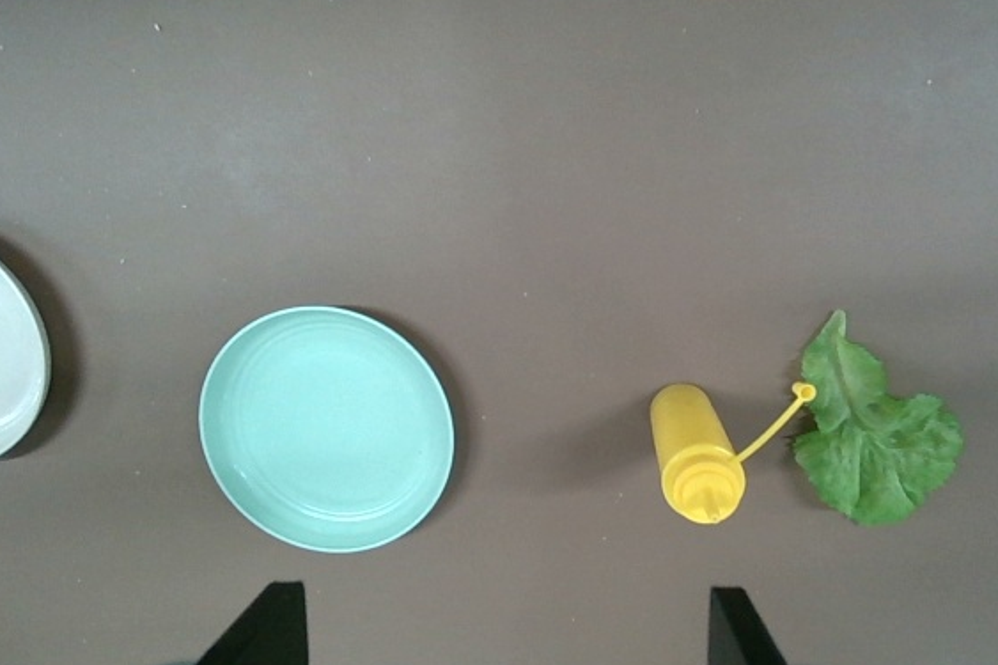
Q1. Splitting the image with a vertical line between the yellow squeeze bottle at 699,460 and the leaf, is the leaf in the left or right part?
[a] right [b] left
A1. a

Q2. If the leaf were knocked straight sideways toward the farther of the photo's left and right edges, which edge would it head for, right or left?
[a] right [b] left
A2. b

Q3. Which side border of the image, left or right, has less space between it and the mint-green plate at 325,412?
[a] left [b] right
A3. a

